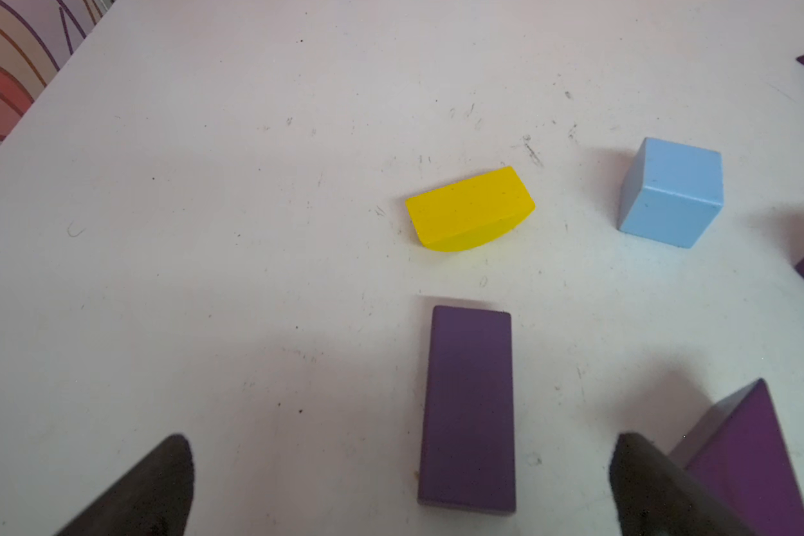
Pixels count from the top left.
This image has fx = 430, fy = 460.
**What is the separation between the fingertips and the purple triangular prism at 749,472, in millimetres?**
My estimate: 98 mm.

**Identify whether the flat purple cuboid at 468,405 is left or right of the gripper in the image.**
The flat purple cuboid at 468,405? right.

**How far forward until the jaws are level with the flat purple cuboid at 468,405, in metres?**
Around 0.040 m to go.

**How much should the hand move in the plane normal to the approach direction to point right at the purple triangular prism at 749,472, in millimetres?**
Shift 95 mm to the right and 23 mm down.

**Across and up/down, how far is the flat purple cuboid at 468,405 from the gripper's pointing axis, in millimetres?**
To center the flat purple cuboid at 468,405 on the tool axis, the gripper moves 23 mm to the right and 30 mm down.

